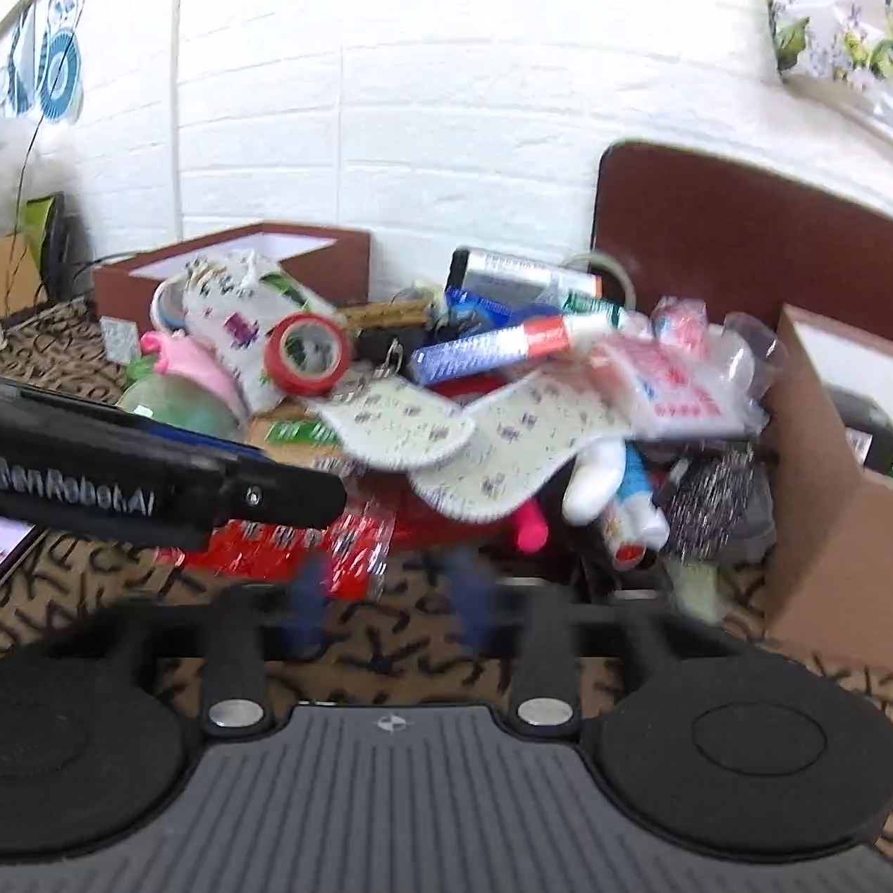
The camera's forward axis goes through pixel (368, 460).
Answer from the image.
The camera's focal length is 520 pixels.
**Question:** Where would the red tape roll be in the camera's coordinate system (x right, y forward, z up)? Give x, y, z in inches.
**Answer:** [-1.8, 12.1, 2.0]

